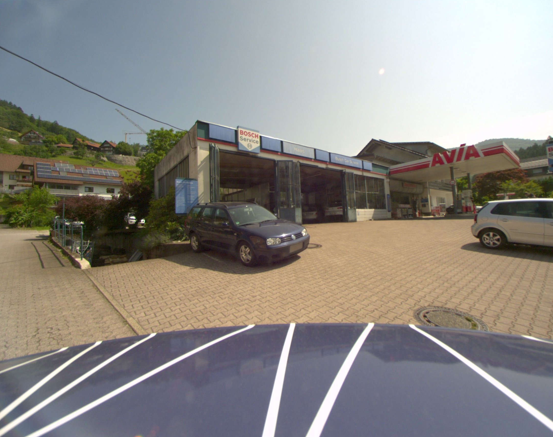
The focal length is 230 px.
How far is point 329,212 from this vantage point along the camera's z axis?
18376mm

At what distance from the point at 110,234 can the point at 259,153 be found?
1227cm

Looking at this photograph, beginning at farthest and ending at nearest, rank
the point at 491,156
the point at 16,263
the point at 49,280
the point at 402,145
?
the point at 402,145, the point at 491,156, the point at 16,263, the point at 49,280

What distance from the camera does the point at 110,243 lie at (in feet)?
54.5

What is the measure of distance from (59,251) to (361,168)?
17.7 meters

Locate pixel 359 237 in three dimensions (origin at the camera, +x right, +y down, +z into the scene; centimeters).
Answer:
(354, 80, 960)

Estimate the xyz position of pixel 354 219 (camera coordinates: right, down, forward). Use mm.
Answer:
(5687, 45, 16405)

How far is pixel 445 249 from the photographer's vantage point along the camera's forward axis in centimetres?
710

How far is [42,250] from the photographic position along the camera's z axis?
34.4 ft

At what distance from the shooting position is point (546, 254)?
5.49m

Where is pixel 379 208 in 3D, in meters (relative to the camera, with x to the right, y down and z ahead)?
(8.79, -0.81, 19.16)

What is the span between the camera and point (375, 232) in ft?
35.6

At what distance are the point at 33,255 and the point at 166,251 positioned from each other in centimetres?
510

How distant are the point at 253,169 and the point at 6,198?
71516 millimetres

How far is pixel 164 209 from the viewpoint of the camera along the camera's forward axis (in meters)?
11.0

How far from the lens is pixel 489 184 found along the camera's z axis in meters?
38.7

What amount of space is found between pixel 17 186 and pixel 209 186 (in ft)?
299

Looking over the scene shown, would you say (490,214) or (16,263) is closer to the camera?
(490,214)

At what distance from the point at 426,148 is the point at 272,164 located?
2134cm

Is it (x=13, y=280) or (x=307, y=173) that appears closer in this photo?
(x=13, y=280)

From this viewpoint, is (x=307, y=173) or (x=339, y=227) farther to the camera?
(x=307, y=173)

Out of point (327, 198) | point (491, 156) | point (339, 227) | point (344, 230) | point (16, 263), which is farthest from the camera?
point (327, 198)

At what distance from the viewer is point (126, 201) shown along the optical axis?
1604 centimetres
